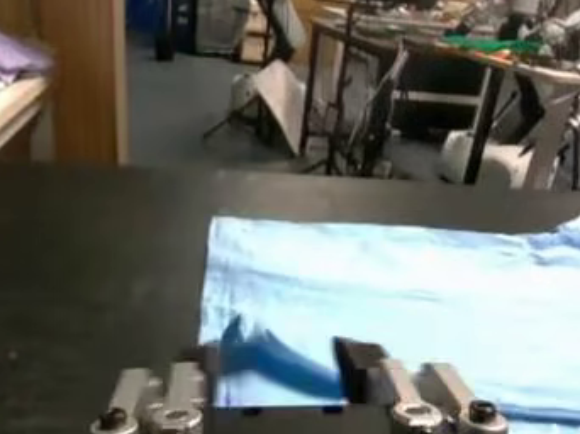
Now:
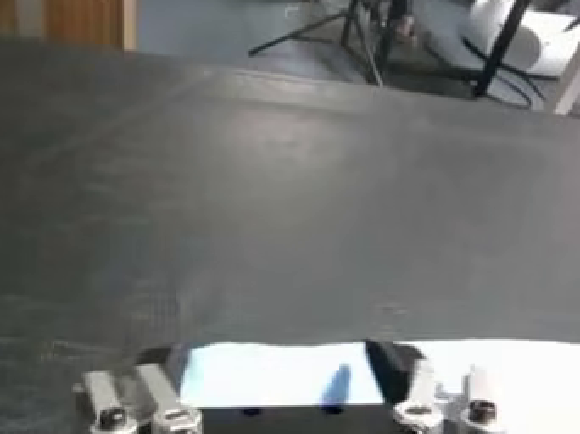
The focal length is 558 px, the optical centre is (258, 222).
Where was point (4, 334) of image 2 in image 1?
[13, 312]
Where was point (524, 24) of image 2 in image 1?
[488, 156]
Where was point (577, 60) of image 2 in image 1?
[530, 177]
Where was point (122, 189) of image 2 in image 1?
[100, 239]
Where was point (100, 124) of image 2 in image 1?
[87, 206]
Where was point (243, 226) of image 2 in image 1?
[185, 255]
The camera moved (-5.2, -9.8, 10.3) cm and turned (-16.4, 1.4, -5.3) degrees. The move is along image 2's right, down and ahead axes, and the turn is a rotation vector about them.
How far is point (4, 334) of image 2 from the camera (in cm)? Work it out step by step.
Match in image 1: (13, 312)
Lens distortion: small
Without the rotation = (13, 312) rotated by (16.4, -1.4, 5.3) degrees = (-4, 127)
Shift in y = 127 − 334 = -207 px
Pixels from centre = 127 − 222 = -95 px
Depth = (focal length × move down − pixels from centre × move ahead) ÷ shift = (558 × (-9.8) − (-95) × 10.3) ÷ (-207) = (-5468.4 − (-978.5)) ÷ (-207) = -4489.9 ÷ (-207) = 21.7 cm
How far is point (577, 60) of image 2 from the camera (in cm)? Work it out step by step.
Match in image 1: (530, 177)
Lens distortion: small
Without the rotation = (530, 177) rotated by (16.4, -1.4, 5.3) degrees = (540, 36)
Shift in x = 540 − 577 = -37 px
Pixels from centre = 540 − 258 = 282 px
Depth = (focal length × move right − pixels from centre × move ahead) ÷ shift = (558 × (-5.2) − 282 × 10.3) ÷ (-37) = (-2901.6 − 2904.6) ÷ (-37) = -5806.2 ÷ (-37) = 156.9 cm
